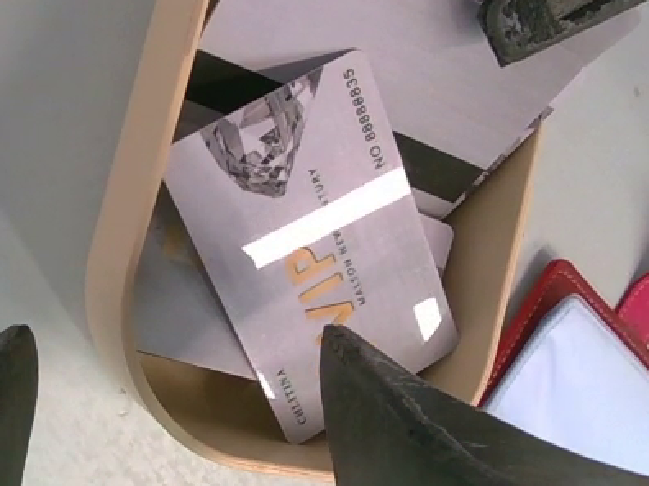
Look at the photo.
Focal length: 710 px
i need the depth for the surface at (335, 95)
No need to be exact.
6 inches or so.
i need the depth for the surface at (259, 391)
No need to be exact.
7 inches or so.
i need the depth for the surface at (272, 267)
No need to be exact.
7 inches or so.
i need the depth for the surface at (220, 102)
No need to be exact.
6 inches or so.
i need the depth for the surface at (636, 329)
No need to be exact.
11 inches or so.
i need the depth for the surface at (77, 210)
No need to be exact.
7 inches or so.
